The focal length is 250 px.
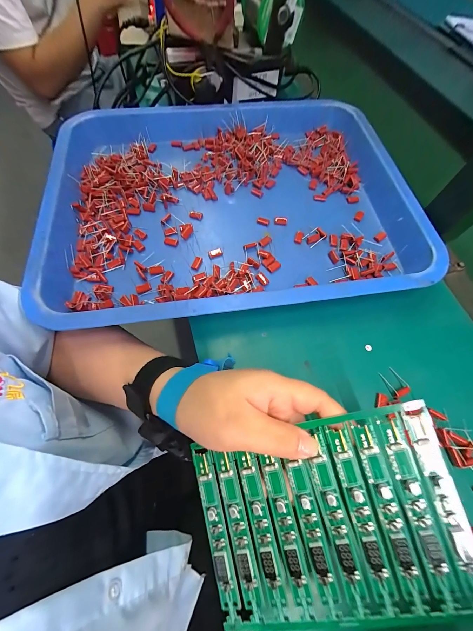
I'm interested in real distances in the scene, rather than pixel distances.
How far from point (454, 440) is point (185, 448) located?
239 mm

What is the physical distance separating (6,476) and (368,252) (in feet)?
1.193

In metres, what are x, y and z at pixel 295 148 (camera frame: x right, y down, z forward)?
(0.089, -0.253, 0.378)

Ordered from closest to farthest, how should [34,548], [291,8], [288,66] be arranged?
[34,548] < [291,8] < [288,66]

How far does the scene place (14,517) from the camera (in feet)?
0.451

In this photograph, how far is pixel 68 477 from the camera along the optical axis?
0.527ft

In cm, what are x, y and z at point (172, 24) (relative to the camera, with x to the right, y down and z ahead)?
(-8.4, -38.0, 32.7)

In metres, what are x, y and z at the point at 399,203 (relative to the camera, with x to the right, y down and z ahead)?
(0.199, -0.137, 0.305)

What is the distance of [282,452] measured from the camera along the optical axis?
0.535 feet

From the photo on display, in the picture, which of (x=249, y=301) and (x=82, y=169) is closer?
(x=249, y=301)

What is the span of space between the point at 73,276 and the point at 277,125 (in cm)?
36.7

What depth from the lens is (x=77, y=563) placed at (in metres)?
0.166

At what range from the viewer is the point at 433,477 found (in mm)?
156

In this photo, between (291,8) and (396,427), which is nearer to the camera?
(396,427)

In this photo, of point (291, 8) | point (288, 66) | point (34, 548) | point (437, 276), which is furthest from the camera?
point (288, 66)

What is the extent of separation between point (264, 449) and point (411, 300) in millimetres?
236

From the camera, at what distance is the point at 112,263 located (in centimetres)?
28.7

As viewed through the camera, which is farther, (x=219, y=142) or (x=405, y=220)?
(x=219, y=142)

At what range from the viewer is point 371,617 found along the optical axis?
0.153 meters

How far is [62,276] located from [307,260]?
0.896 feet

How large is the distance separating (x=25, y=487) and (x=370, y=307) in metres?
0.317

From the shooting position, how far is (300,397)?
0.177 metres

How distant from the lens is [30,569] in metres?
0.144
